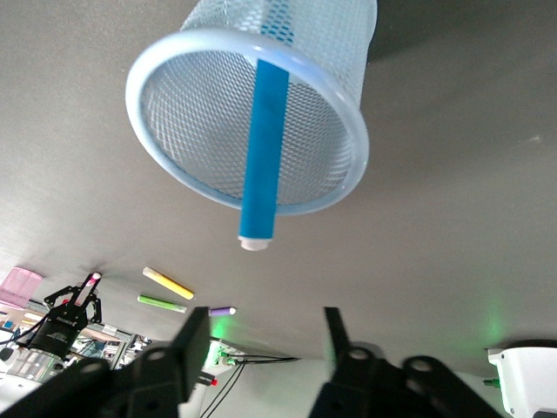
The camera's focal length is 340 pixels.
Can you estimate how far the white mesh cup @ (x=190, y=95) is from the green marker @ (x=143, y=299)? roughly 850 mm
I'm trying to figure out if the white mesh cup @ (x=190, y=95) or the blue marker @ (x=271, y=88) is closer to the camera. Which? the blue marker
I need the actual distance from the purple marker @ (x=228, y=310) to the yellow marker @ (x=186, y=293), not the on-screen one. roughly 105 mm
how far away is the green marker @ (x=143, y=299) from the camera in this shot roughly 882 mm
